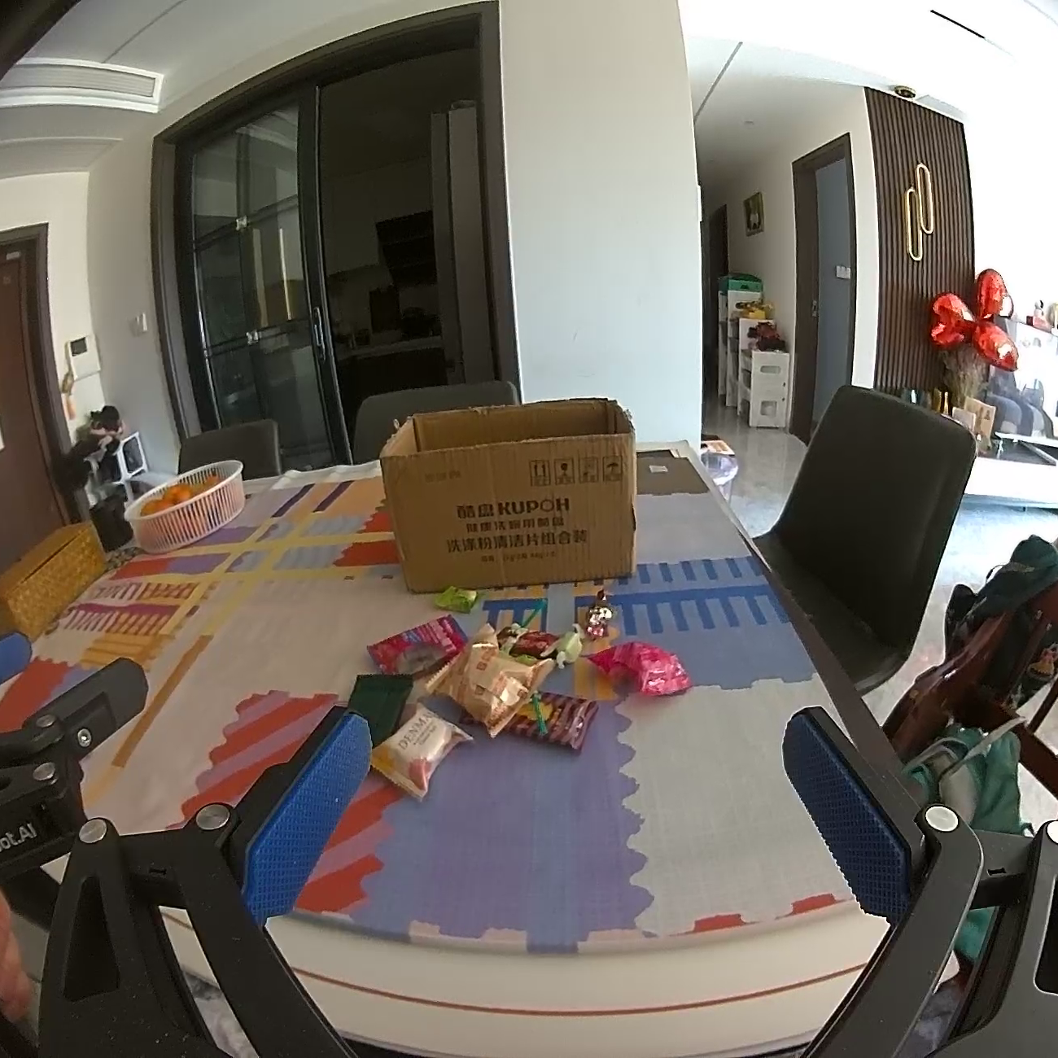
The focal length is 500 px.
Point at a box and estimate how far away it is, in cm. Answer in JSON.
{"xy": [513, 496], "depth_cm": 44.4}
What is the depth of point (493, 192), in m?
1.238
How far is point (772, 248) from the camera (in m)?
3.205
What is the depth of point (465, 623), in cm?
44.9
